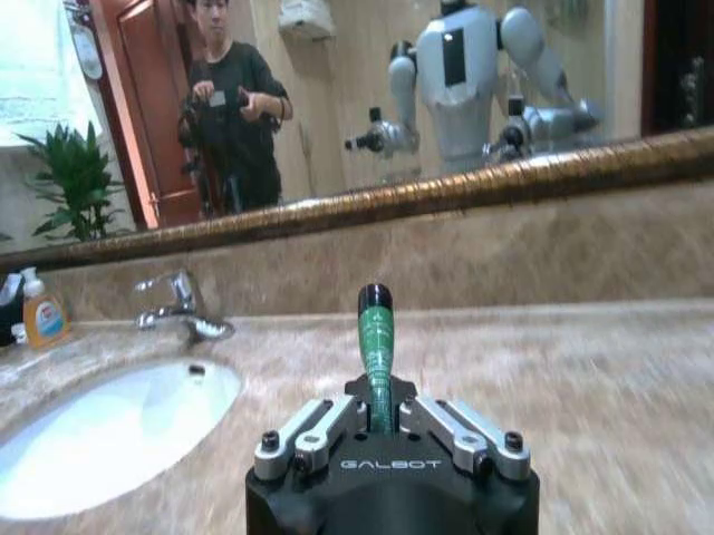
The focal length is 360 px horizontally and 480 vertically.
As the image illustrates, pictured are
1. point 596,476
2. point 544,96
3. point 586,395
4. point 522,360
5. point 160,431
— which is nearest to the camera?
point 596,476

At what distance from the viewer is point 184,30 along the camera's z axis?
2.15m

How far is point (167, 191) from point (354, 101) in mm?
1380

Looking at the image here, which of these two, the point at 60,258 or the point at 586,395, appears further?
the point at 60,258

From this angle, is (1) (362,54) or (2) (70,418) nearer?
(2) (70,418)

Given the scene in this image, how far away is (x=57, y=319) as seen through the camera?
1.00 metres

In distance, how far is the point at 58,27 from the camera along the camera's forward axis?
2.08 meters

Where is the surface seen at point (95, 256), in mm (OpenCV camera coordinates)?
(-752, -37, 1021)

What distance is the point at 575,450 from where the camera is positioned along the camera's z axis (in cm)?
34.4

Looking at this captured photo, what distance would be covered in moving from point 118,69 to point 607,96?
283.3 centimetres

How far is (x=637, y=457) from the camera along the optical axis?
32.4cm

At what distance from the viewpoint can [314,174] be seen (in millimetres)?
2516

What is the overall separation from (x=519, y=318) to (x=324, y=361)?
310 mm

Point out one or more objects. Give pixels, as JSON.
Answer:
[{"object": "small green tube", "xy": [373, 346]}]

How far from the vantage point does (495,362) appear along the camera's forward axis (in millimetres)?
483

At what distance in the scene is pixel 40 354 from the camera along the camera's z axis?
92.0 centimetres

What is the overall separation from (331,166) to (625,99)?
5.886ft

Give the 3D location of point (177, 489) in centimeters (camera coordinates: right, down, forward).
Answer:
(-21.3, 18.8, 41.9)
